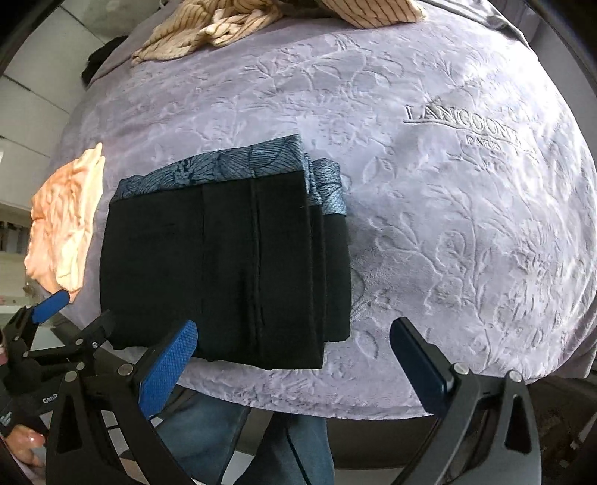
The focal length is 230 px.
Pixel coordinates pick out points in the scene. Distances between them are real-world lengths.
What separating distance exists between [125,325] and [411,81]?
481 mm

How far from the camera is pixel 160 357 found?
7.5cm

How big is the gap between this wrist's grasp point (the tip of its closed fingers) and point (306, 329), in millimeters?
47

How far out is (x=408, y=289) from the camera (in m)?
0.195

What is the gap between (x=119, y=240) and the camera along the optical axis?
21.2 centimetres

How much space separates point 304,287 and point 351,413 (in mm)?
178

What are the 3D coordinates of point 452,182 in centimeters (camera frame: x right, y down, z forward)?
(16.8, -7.5, 19.1)

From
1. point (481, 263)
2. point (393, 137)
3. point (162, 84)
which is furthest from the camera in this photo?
point (162, 84)

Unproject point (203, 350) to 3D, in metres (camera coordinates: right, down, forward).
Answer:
(-0.081, 0.086, 0.182)

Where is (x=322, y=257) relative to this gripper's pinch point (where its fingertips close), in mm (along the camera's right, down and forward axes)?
(22, -34, 53)

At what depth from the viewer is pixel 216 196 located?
0.201 m

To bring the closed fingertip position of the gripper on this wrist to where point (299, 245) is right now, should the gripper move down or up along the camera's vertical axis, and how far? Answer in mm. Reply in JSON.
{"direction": "up", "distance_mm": 43}

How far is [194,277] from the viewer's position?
20.0 centimetres

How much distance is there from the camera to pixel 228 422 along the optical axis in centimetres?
33.4

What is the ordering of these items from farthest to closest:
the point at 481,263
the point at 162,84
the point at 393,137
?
the point at 162,84 > the point at 393,137 > the point at 481,263

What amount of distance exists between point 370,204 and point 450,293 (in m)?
0.119

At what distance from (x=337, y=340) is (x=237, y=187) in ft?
0.538

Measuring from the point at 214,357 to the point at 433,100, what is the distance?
1.315 feet

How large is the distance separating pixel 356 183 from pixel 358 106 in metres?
0.116

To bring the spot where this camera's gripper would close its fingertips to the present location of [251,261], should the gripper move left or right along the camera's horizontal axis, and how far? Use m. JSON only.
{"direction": "left", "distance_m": 0.036}

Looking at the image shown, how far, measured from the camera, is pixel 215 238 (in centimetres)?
20.0

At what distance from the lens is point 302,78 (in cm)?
25.5

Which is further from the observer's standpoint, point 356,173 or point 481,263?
point 356,173

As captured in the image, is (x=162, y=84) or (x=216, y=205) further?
(x=162, y=84)

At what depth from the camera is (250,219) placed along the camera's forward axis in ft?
0.631

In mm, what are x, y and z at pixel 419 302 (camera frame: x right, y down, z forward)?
(121, 46, 192)

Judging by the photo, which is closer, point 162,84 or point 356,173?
point 356,173
